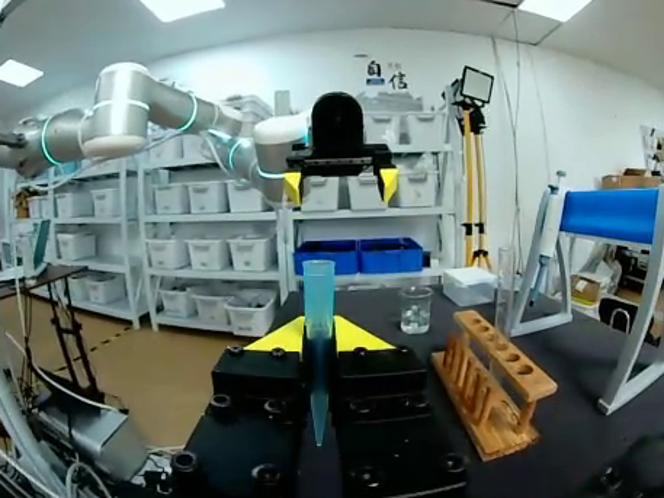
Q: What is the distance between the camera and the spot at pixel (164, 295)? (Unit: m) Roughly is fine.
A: 2.2 meters
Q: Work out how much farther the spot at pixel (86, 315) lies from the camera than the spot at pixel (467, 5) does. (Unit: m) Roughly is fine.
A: 0.5 meters
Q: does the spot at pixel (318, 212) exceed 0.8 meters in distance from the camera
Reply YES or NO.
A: YES
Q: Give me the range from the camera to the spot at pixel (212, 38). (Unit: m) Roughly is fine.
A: 2.3 meters
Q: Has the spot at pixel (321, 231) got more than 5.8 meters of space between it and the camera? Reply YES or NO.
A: NO
